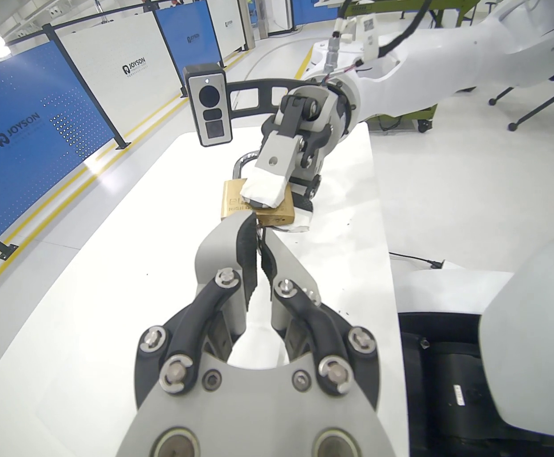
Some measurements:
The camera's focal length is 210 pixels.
(1) Find the real distance, not the image one, between the surface at (57, 78) and the surface at (78, 329).
Options: 7.45m | 2.43m | 4.25m | 1.39m
Solution: 2.43m
(2) Estimate the camera's range to the surface at (57, 78).
Options: 0.41m | 0.79m | 1.51m
Solution: 1.51m
(3) Tell me if the surface at (197, 31) is nearer to the camera than 8m.
Options: Yes | No
Solution: Yes
(4) How far away from the viewer does the surface at (35, 224) sit?
Options: 1.48m | 0.75m
Solution: 1.48m
(5) Could you tell me how far apart the surface at (35, 224) and the surface at (474, 30) really are?
Options: 0.78m | 2.54m | 1.41m | 4.59m
Solution: 2.54m
(6) I need to know: is the surface at (480, 394) over 0.9m from the camera?
Options: No | Yes
Solution: No
